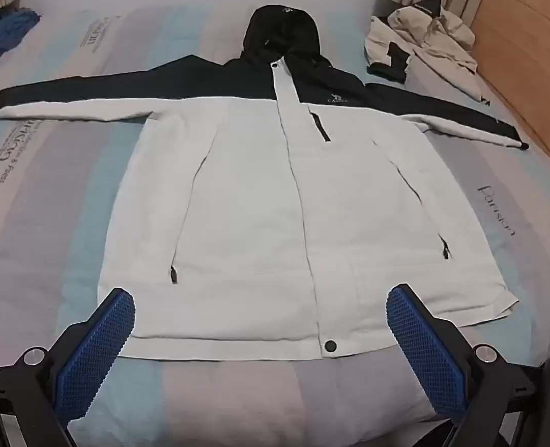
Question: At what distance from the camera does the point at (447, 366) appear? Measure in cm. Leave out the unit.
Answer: 6.8

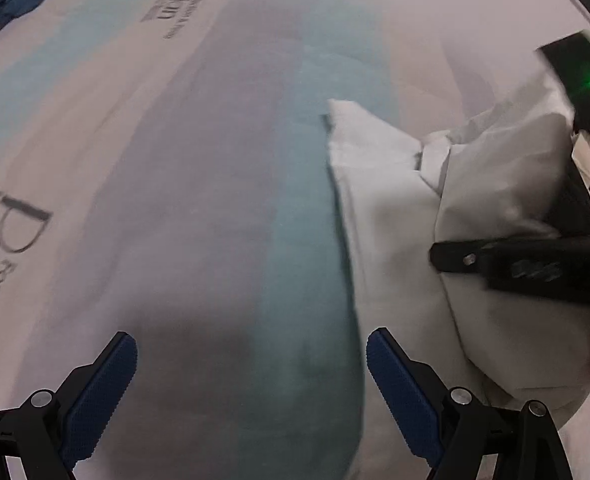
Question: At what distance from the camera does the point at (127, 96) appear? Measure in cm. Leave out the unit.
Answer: 26.9

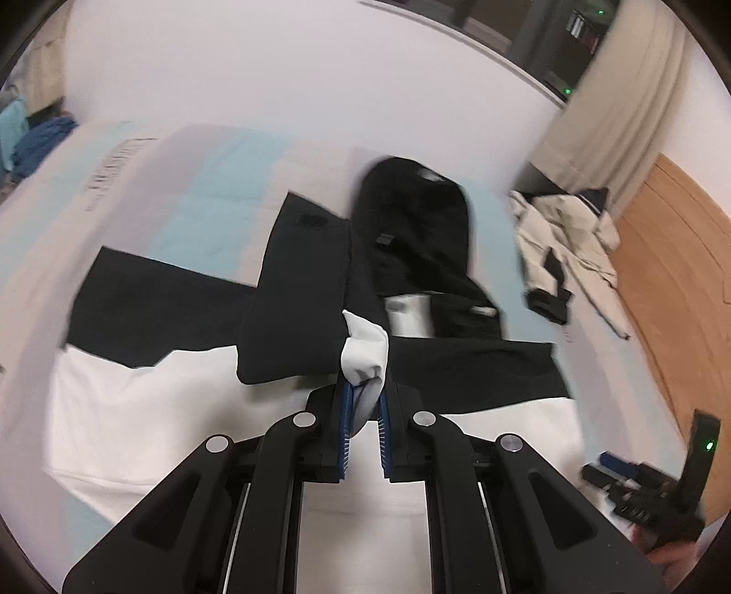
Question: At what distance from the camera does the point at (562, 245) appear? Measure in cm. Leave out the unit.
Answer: 64.7

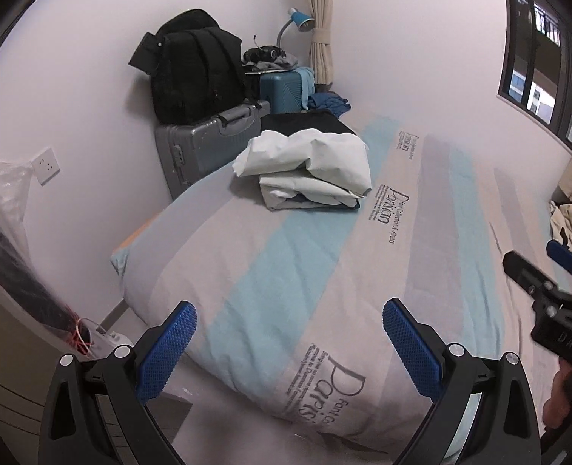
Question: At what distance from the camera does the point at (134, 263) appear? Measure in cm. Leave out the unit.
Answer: 47.9

